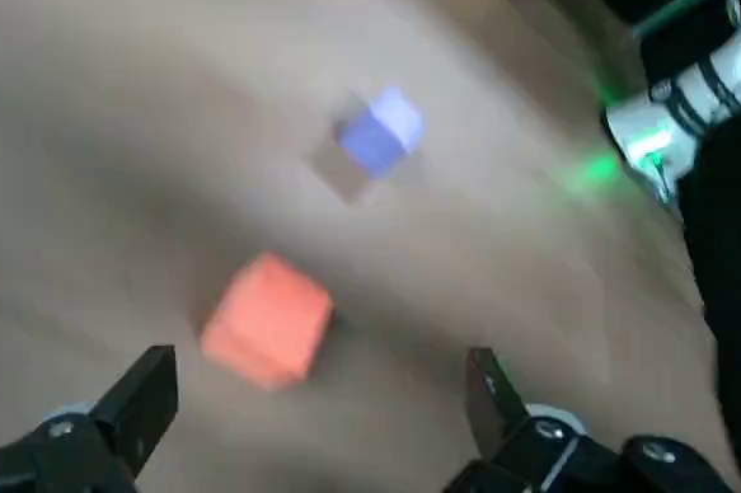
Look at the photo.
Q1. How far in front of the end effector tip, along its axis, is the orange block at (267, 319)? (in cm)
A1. It's 17.5 centimeters.

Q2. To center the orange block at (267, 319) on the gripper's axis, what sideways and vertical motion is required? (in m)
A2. Move the gripper 0.052 meters left and 0.058 meters down.

